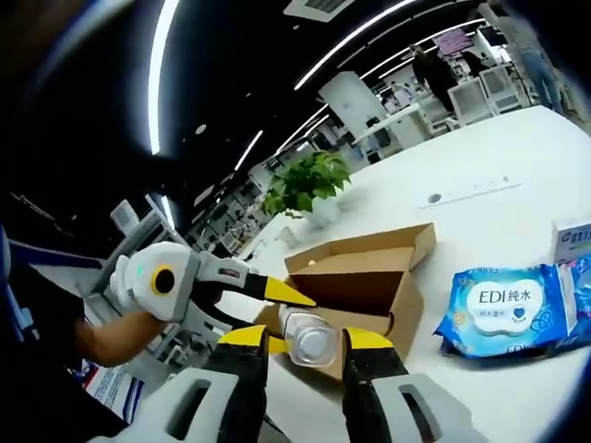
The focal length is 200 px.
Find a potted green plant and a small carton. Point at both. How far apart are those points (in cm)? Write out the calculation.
Potted green plant: pixel (298, 193), depth ≈ 68.4 cm
Small carton: pixel (360, 281), depth ≈ 29.1 cm
Offset in the image plane ≈ 25.0 cm
Depth offset = 68.4 - 29.1 = 39.3 cm
Total distance = √(offset in the image plane² + depth offset²) = √(25.0² + 39.3²) = 46.6 cm
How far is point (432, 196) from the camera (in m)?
0.435
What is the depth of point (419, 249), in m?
0.229
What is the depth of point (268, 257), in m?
1.032
